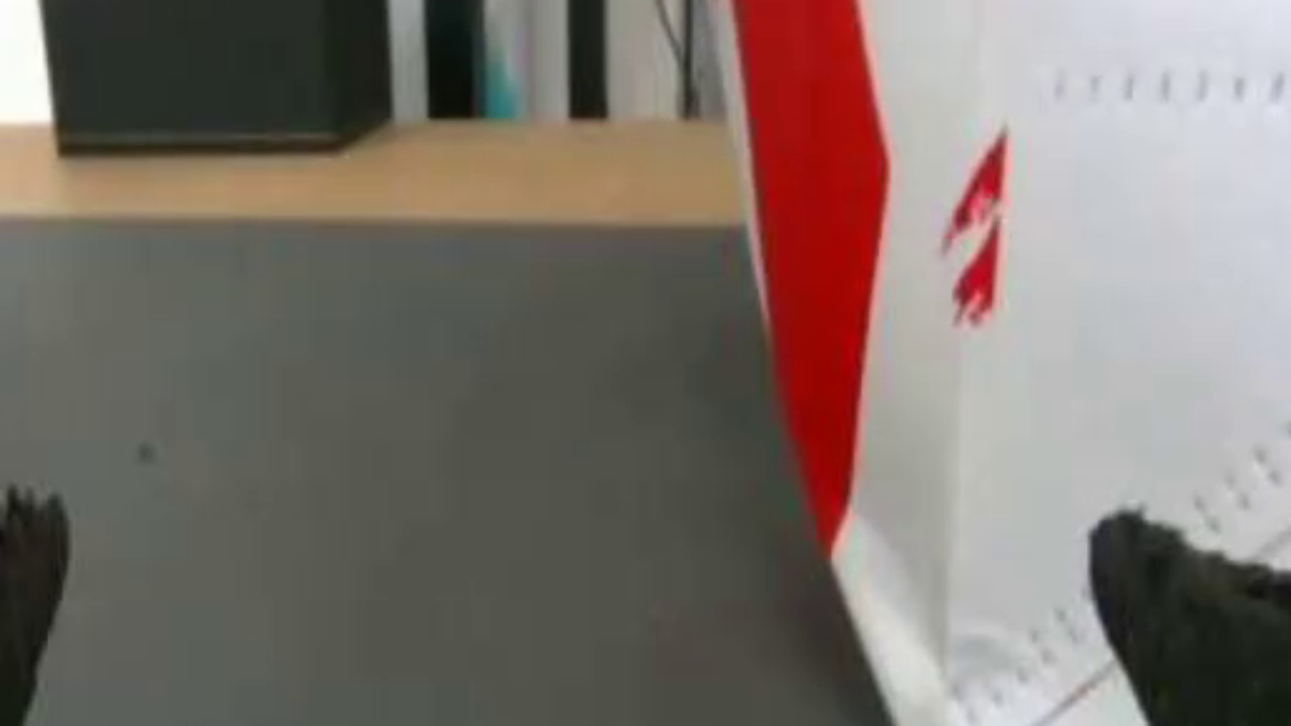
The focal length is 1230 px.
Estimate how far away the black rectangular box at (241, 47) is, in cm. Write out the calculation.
Physical size ≈ 22.7 cm
Edge pixels: (47, 59), (388, 39)
Size in the image = sqrt((388 - 47)^2 + (59 - 39)^2) = 342 px
Depth = focal length * physical size / size in the image = 1230 * 22.7 / 342 = 81.6 cm
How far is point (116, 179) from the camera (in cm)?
76.4
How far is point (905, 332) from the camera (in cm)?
22.6
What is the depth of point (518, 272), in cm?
57.2
